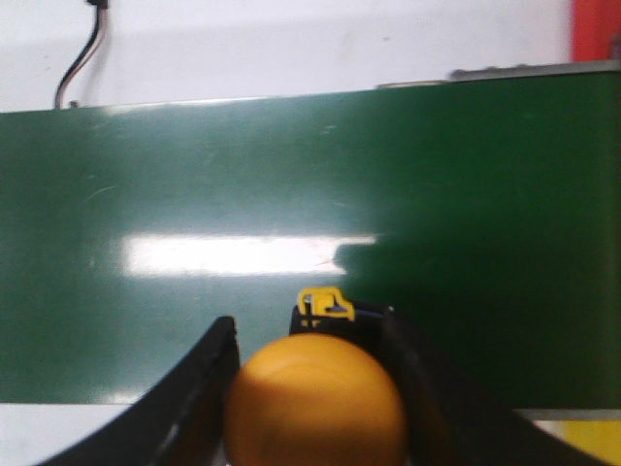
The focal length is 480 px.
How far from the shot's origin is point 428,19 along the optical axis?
0.296m

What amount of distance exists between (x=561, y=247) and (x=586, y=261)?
1.2 centimetres

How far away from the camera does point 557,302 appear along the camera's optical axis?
0.210 meters

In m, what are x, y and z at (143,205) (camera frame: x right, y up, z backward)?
(-0.082, 0.008, -0.238)

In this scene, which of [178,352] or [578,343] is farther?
[178,352]

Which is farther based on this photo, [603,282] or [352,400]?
[603,282]

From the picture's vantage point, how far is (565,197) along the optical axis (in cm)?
21.3

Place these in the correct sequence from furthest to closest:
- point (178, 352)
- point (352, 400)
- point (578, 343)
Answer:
1. point (178, 352)
2. point (578, 343)
3. point (352, 400)

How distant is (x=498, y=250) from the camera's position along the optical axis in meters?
0.215

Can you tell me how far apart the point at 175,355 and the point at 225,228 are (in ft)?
0.215

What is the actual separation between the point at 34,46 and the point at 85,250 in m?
0.180

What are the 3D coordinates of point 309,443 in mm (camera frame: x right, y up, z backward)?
(0, -40, -86)

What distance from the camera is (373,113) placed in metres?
0.226

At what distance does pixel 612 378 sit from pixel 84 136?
26.9 centimetres

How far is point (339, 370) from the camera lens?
0.091m

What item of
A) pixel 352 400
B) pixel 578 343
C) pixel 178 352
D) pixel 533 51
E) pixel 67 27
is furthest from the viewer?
pixel 67 27

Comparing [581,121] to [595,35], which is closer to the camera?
[581,121]

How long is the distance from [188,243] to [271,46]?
0.148 meters

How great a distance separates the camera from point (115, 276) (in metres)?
0.237

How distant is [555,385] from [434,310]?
5.9 cm

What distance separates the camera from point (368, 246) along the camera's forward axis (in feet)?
0.731

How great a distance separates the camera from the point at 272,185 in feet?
0.757

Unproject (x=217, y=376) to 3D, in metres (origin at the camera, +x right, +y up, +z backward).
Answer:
(-0.016, -0.028, -0.088)
